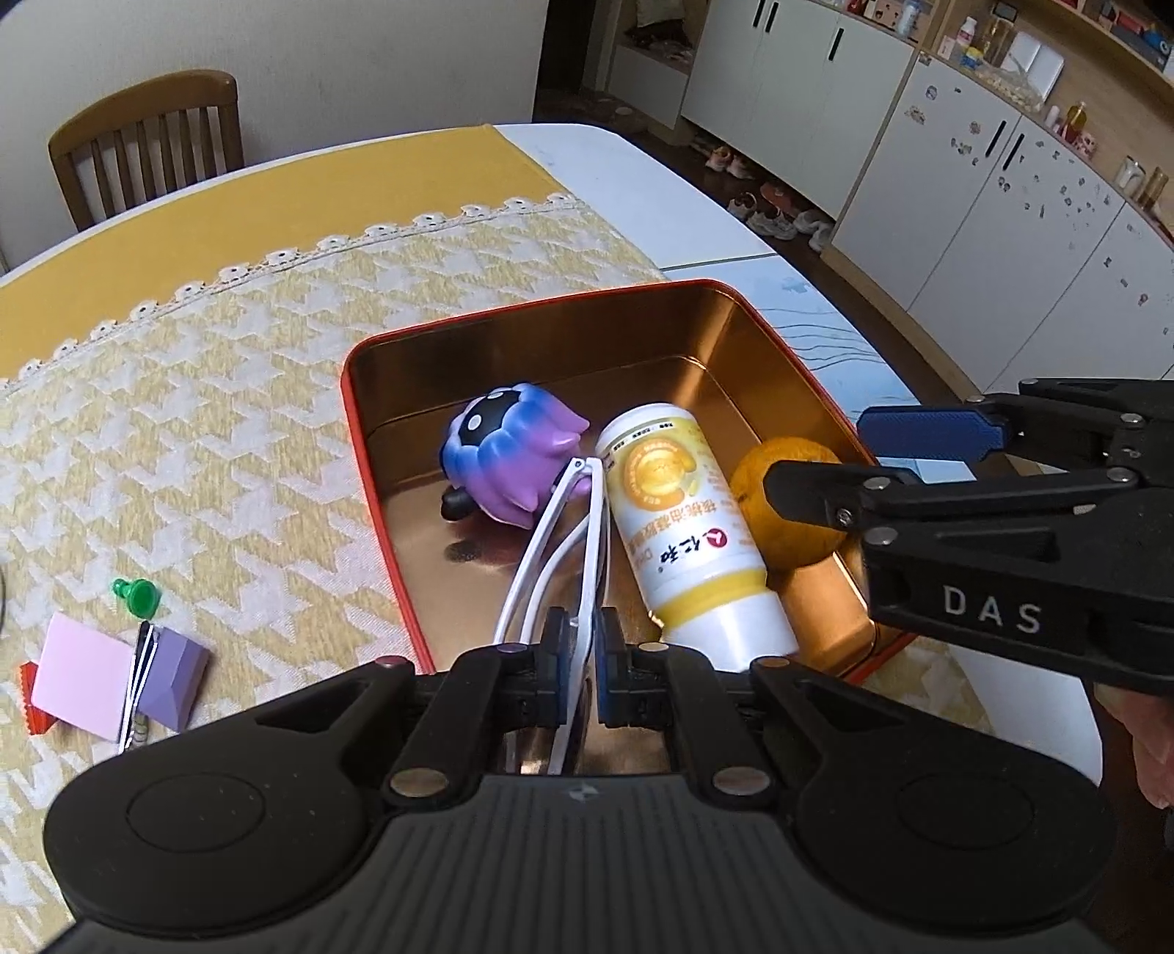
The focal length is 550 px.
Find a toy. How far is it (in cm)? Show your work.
Position in the image: (511, 442)
Endpoints: (467, 516), (542, 389)
Size in pixels = √((542 - 467)² + (516 - 389)²) = 147 px
Real size ≈ 5.3 cm
Depth = focal length × real size / size in pixels = 550 × 5.3 / 147 = 19.8 cm
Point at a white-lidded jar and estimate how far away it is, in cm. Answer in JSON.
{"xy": [698, 568], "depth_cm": 17.4}
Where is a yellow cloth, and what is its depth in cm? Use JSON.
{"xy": [348, 190], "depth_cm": 35.4}
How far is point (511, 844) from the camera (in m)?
0.049
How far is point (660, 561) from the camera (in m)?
0.181
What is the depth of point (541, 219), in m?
0.361
